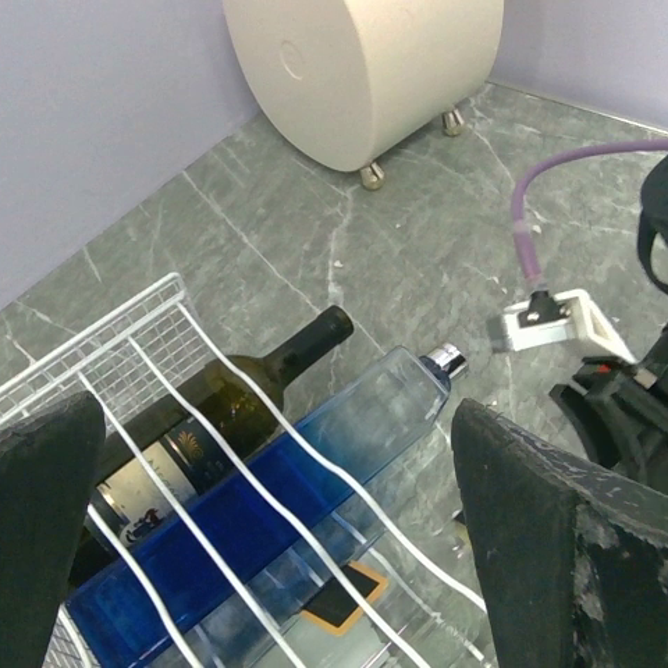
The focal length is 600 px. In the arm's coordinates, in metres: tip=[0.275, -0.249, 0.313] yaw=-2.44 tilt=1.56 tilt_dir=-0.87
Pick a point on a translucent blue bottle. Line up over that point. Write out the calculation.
Translucent blue bottle: at (382, 411)
Spot straight below the gripper: (353, 628)
Gap right in the picture ≈ 0.024 m
Gap up in the picture ≈ 0.140 m
Picture right, in the arm's axes = (cos(yaw), sin(yaw)) = (cos(-2.44), sin(-2.44)) = (-0.764, -0.645)
Picture up, in the arm's axes = (-sin(yaw), cos(yaw)) = (0.645, -0.764)
Move = gap right × picture right + gap up × picture up = 0.024 × (-0.764, -0.645) + 0.140 × (0.645, -0.764) = (0.072, -0.122) m
Goal = tip + move = (0.275, -0.249) + (0.072, -0.122) = (0.347, -0.371) m
Length of the move = √(0.072² + (-0.122)²) = 0.142 m
Lined up already (within 0.02 m)? 0.142 ≥ 0.02, so no
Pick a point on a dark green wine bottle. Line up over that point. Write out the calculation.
Dark green wine bottle: at (185, 455)
Spot straight below the gripper: (353, 628)
Gap right in the picture ≈ -0.109 m
Gap up in the picture ≈ 0.111 m
Picture right, in the arm's axes = (cos(yaw), sin(yaw)) = (cos(-2.44), sin(-2.44)) = (-0.764, -0.645)
Picture up, in the arm's axes = (-sin(yaw), cos(yaw)) = (0.645, -0.764)
Move = gap right × picture right + gap up × picture up = -0.109 × (-0.764, -0.645) + 0.111 × (0.645, -0.764) = (0.155, -0.014) m
Goal = tip + move = (0.275, -0.249) + (0.155, -0.014) = (0.430, -0.263) m
Length of the move = √(0.155² + (-0.014)²) = 0.156 m
Lined up already (within 0.02 m)? 0.156 ≥ 0.02, so no
